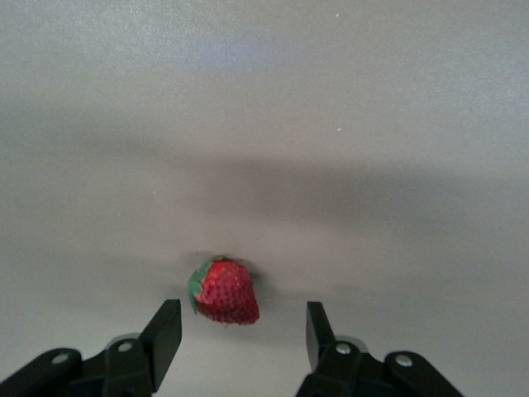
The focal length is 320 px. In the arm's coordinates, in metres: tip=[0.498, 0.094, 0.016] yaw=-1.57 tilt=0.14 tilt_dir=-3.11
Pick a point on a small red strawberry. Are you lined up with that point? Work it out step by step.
Small red strawberry: pixel (219, 287)
Spot straight below the gripper: (245, 316)
Gap right in the image: about -0.013 m
Gap up in the image: about 0.018 m
Image right, in the arm's axes = (cos(yaw), sin(yaw)) = (cos(-1.57), sin(-1.57)) = (0.001, -1.000)
Image up, in the arm's axes = (-sin(yaw), cos(yaw)) = (1.000, 0.001)
Move = gap right * image right + gap up * image up = -0.013 * (0.001, -1.000) + 0.018 * (1.000, 0.001) = (0.018, 0.013) m
New position = tip + move = (0.498, 0.094) + (0.018, 0.013) = (0.516, 0.107) m
Distance to move = sqrt(0.018^2 + 0.013^2) = 0.022 m
Lined up (within 0.02 m)? 0.022 >= 0.02, so no
